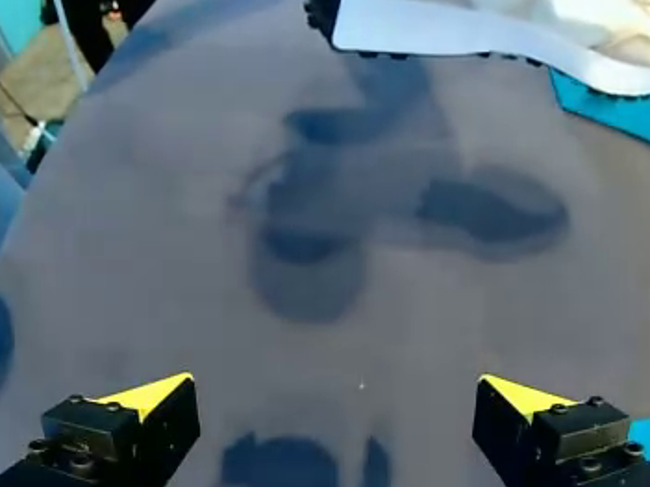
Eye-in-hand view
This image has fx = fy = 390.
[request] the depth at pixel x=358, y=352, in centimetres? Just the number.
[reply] 30.4
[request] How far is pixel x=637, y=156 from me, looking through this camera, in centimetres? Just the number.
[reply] 42.2
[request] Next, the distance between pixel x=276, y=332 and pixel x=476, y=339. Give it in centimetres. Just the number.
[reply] 17.0
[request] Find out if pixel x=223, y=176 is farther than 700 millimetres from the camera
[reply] No
